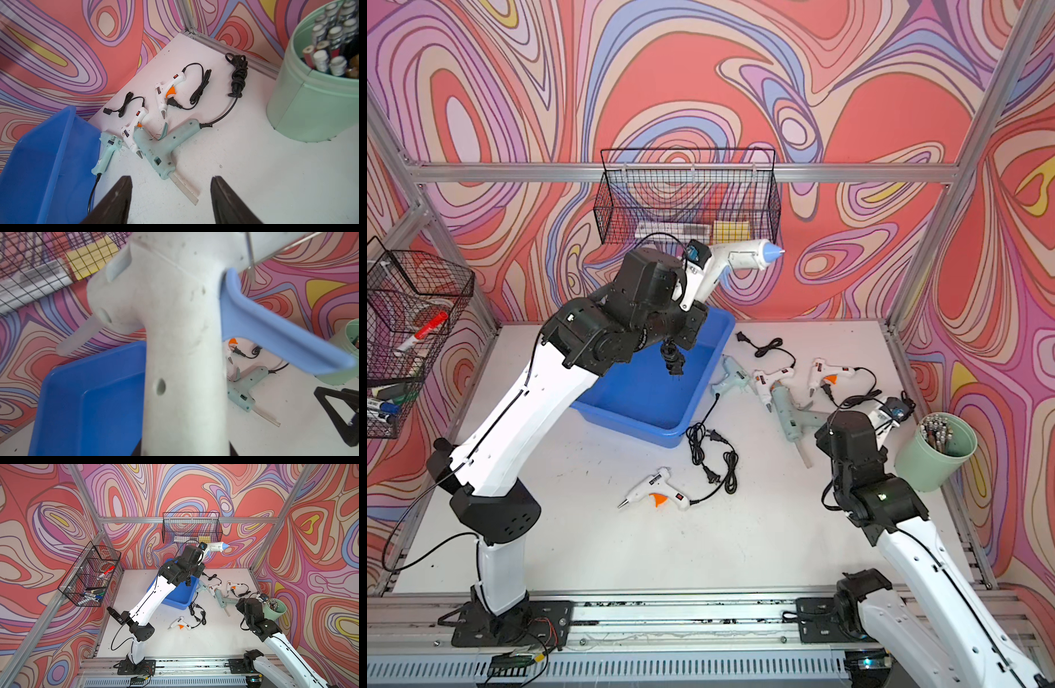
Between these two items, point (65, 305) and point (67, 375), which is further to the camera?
point (67, 375)

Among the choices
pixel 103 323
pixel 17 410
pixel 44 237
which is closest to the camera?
pixel 103 323

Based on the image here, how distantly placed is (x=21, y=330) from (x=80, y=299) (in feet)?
0.498

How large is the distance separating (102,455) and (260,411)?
0.451 m

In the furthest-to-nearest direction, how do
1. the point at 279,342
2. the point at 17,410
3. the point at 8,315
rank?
1. the point at 17,410
2. the point at 8,315
3. the point at 279,342

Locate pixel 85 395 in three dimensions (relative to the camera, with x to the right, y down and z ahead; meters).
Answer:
(-0.310, 0.160, 0.526)

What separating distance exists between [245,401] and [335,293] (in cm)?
39.2

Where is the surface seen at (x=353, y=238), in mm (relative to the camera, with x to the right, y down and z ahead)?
(409, -232, 363)

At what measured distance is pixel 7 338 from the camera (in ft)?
1.263

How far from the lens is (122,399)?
502mm

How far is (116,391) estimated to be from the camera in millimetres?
518

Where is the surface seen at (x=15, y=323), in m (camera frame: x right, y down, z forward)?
(-0.385, -0.045, 0.380)

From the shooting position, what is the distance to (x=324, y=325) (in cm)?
52.1

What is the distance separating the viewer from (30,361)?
1.460 feet

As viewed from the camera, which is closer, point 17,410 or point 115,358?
point 115,358

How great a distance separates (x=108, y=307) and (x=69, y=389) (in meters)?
0.529

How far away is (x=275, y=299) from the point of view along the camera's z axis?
627 millimetres

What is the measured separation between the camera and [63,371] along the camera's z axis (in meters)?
0.449

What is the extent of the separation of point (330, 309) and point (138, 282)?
2.111ft

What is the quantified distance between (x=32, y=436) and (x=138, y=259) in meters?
0.498

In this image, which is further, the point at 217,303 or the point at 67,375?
the point at 67,375

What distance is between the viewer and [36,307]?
0.385 metres

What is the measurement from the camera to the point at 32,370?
1.506 ft
